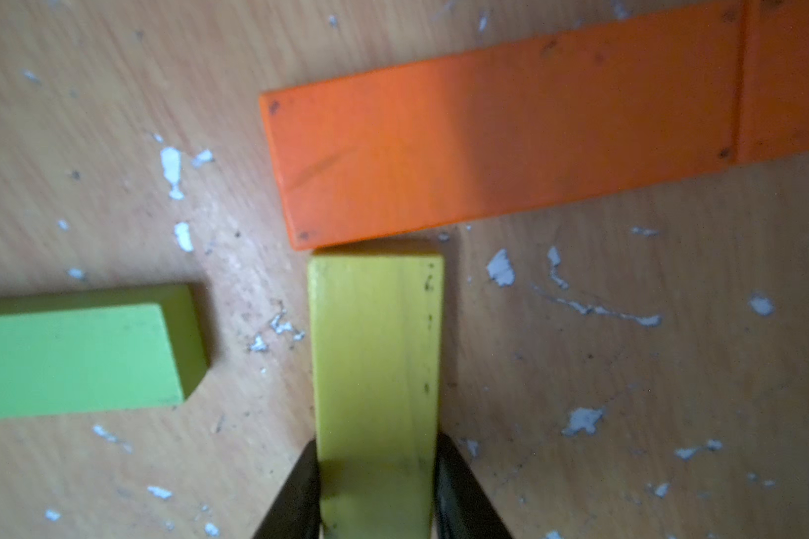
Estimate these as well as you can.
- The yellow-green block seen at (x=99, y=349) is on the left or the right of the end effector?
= left
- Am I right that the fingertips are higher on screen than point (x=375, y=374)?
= no
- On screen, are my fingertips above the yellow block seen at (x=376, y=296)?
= no
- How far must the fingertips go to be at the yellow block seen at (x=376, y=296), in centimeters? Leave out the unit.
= 5.0
